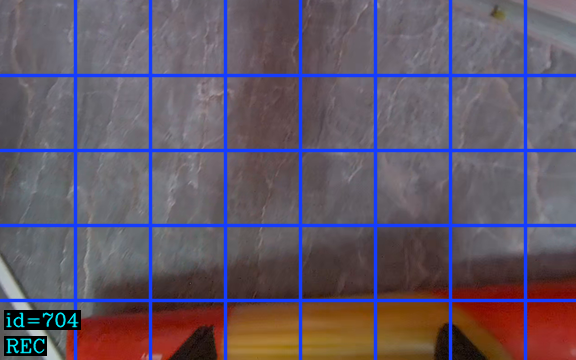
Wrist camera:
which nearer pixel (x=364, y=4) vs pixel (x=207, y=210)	pixel (x=364, y=4)
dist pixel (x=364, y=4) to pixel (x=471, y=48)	5 centimetres
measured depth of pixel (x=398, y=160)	12 centimetres
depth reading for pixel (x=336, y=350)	11 centimetres
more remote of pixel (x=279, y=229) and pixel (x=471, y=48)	pixel (x=279, y=229)
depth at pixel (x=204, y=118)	17 centimetres
